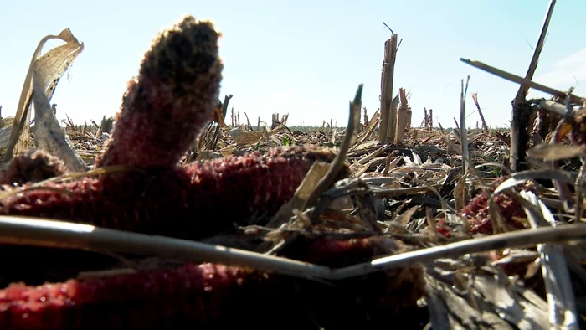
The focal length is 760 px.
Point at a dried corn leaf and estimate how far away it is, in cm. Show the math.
Position in the image: (46, 84)
Edge pixels: (4, 159), (68, 28)
Size in the image = sqrt((68 - 4)^2 + (159 - 28)^2) = 146 px
Physical size ≈ 7.8 cm
Distance = focal length * physical size / size in the image = 760 * 7.8 / 146 = 40.6 cm
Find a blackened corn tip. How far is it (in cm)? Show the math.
Position in the image: (184, 53)
Edge pixels: (141, 69), (220, 35)
Size in the image = sqrt((220 - 141)^2 + (69 - 35)^2) = 86 px
Physical size ≈ 2.9 cm
Distance = focal length * physical size / size in the image = 760 * 2.9 / 86 = 25.6 cm
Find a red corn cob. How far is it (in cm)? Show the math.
Position in the image: (168, 98)
Edge pixels: (130, 165), (210, 23)
Size in the image = sqrt((210 - 130)^2 + (165 - 23)^2) = 163 px
Physical size ≈ 5.6 cm
Distance = focal length * physical size / size in the image = 760 * 5.6 / 163 = 26.1 cm
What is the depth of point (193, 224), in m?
0.286
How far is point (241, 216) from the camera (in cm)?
29.8
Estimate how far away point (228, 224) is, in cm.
29.8
